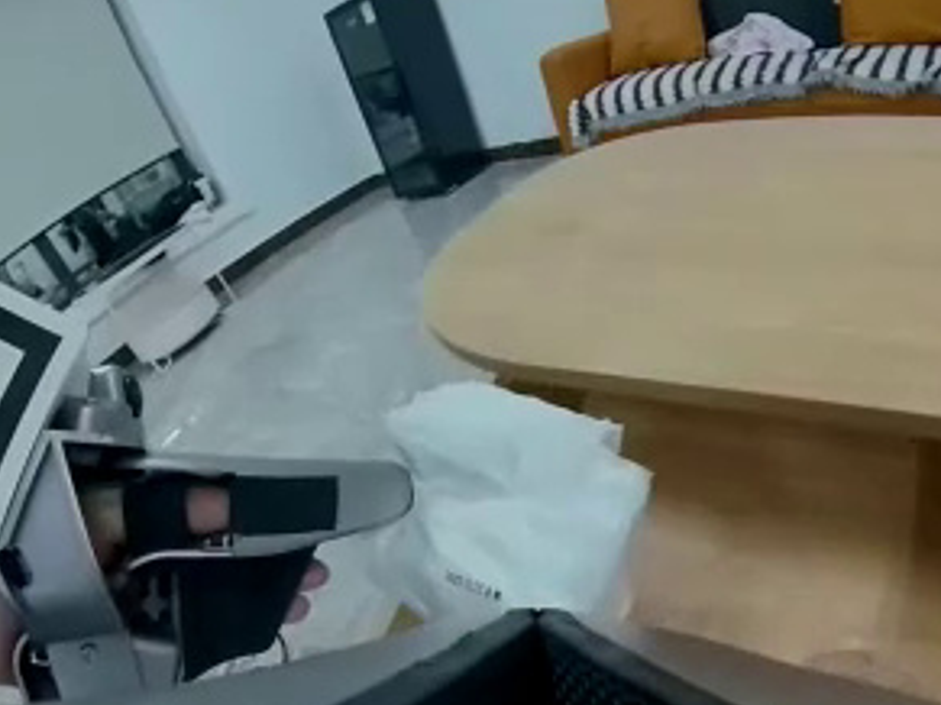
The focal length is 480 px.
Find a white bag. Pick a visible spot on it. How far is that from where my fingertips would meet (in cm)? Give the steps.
Where the fingertips would meet: at (508, 599), depth ≈ 10.7 cm
White bag: at (528, 512), depth ≈ 18.1 cm
Ahead = object depth − fingertip depth = 18.1 − 10.7 = 7.4 cm
Right of the fingertips ≈ 0.3 cm
Down from the fingertips ≈ 0.1 cm
Distance = √(ahead² + right² + down²) = √(7.4² + 0.3² + 0.1²) = 7.4 cm
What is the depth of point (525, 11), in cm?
191.6
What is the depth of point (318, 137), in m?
2.617
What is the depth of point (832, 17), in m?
1.264
